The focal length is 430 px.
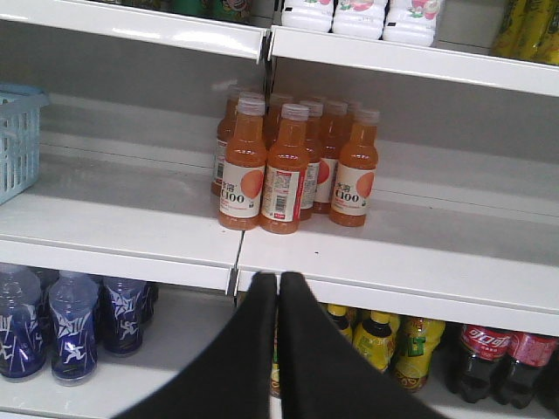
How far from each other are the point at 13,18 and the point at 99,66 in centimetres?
37.1

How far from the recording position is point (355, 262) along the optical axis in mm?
624

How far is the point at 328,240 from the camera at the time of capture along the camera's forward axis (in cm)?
67.8

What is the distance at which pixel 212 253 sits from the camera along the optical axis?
0.59 meters

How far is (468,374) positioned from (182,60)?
0.78m

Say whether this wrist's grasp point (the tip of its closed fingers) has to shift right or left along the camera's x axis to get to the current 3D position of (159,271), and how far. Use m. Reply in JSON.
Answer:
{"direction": "left", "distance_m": 0.154}

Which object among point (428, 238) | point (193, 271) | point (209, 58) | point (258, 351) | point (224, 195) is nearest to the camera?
point (258, 351)

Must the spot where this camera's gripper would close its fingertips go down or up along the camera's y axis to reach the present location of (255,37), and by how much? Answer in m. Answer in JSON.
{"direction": "up", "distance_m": 0.198}

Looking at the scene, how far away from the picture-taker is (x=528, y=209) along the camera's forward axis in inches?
35.03

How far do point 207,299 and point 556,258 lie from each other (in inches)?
27.06

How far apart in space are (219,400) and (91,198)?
0.70 m

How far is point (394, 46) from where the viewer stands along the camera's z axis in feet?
1.50

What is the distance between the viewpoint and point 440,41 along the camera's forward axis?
775 millimetres

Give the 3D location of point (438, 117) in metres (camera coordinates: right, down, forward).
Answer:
(0.308, -0.151, 0.831)

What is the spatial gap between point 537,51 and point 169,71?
0.61m

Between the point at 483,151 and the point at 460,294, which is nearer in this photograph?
the point at 460,294

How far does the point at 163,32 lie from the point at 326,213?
16.86 inches

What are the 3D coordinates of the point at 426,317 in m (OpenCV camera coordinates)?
(0.197, 0.161, 0.577)

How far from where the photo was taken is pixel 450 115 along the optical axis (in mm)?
829

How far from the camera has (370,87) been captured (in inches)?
32.18

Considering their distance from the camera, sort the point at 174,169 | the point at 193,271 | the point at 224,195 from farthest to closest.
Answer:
1. the point at 174,169
2. the point at 224,195
3. the point at 193,271

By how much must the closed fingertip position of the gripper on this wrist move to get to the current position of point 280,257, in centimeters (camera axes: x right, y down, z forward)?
(0.4, 5.7, 48.8)

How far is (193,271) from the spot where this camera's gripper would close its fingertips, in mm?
466

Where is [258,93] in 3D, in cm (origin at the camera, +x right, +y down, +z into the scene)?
(-3.3, -17.2, 72.7)

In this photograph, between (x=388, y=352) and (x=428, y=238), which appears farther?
(x=428, y=238)

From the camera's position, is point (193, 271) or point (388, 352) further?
point (388, 352)

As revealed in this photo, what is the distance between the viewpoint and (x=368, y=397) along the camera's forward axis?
0.207 feet
